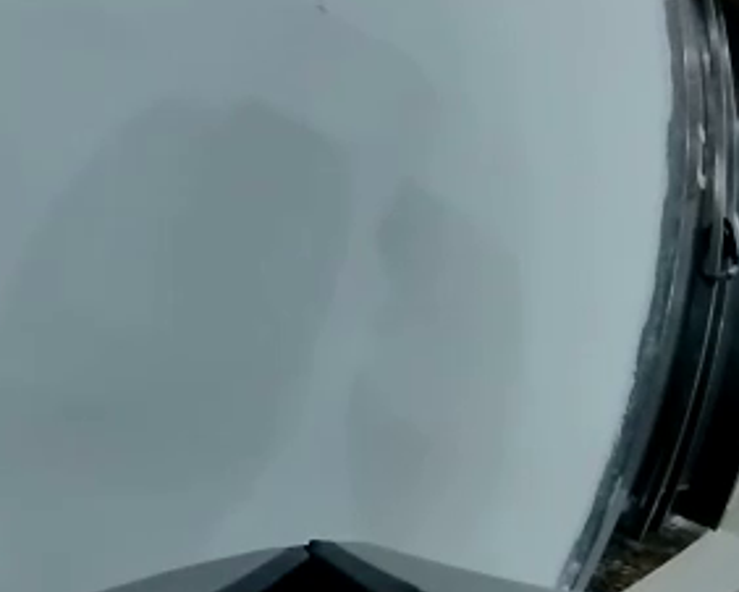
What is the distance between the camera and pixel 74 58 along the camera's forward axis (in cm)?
18.3

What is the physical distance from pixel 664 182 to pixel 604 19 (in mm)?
280

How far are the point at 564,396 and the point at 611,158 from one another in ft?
1.026

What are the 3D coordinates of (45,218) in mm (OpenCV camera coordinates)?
(-185, -49, 184)

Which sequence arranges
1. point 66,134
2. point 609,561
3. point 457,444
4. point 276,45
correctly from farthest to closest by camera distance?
1. point 609,561
2. point 457,444
3. point 276,45
4. point 66,134

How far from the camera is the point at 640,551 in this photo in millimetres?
1121

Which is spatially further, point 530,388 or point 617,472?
point 617,472

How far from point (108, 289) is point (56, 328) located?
4.0 centimetres

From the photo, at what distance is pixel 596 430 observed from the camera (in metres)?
0.545

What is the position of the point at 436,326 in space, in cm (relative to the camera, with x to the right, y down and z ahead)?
(5.8, 2.6, 34.3)

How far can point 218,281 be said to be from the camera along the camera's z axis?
24.2 cm

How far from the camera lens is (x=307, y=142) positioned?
0.874 ft

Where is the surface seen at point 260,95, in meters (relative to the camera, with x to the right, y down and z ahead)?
(-0.069, -0.136, 0.246)

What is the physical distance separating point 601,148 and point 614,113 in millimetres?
71

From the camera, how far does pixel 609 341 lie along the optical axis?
1.739ft

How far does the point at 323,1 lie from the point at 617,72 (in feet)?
1.476

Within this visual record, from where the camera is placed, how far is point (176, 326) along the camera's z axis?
23.0cm

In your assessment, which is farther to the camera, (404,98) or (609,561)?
(609,561)

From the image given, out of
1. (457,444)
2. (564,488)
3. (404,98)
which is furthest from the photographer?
(564,488)

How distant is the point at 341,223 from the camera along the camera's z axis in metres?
0.285

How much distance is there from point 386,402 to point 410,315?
2.93 inches

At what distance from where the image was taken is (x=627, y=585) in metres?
0.883

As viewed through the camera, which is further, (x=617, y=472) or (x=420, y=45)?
(x=617, y=472)
